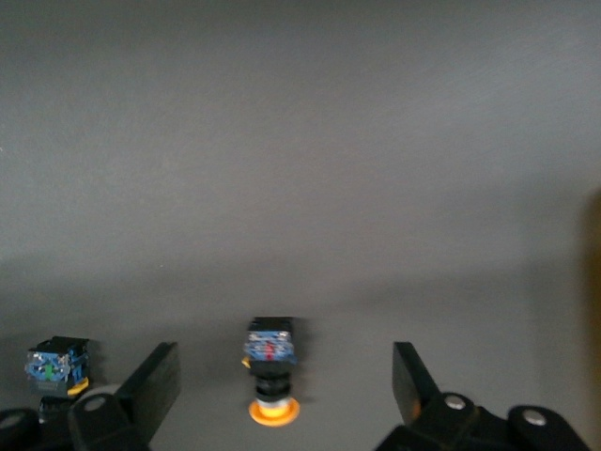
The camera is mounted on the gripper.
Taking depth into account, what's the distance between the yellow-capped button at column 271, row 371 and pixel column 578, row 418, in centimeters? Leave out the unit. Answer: 26.1
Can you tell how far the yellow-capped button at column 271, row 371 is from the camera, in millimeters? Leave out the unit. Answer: 279
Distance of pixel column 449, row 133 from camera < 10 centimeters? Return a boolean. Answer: false
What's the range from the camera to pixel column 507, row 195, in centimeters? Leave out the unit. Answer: 27.7
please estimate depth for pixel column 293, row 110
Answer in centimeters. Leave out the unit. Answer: 27.6
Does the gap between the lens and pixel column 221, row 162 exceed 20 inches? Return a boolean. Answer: false
